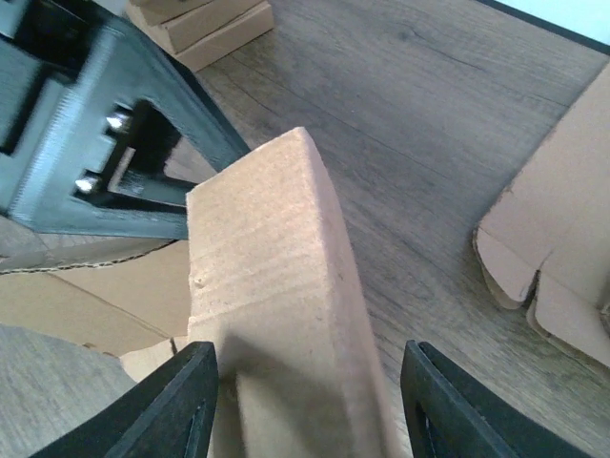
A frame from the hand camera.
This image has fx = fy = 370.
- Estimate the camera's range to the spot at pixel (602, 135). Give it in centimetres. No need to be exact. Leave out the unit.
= 34
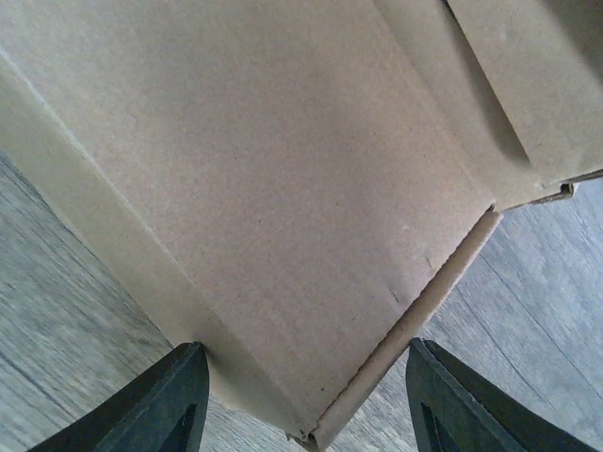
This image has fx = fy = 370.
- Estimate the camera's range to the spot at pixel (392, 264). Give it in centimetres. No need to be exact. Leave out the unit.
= 9
